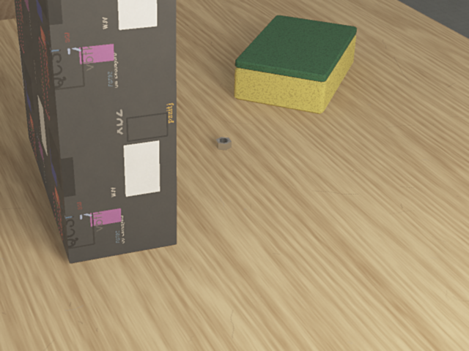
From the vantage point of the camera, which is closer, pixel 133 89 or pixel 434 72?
pixel 133 89

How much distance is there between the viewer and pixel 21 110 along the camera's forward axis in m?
0.626

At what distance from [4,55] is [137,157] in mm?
313

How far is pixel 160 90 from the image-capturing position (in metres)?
0.433

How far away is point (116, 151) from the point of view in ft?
1.450

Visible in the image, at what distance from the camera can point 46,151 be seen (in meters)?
0.492

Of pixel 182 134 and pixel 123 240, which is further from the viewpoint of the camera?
pixel 182 134

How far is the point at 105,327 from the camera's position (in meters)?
0.424

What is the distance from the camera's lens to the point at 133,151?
1.461 ft

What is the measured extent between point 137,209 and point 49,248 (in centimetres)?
5.8

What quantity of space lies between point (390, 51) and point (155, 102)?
0.364 m

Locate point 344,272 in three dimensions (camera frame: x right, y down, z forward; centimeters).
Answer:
(6.0, 5.3, 46.9)

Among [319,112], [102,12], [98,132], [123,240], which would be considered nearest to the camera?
[102,12]

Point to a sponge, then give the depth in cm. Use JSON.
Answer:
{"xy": [295, 63], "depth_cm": 63.4}

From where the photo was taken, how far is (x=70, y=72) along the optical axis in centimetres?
41.2

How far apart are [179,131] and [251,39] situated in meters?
0.189

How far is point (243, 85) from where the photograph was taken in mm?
643

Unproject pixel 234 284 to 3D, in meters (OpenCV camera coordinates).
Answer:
(0.000, 0.058, 0.457)
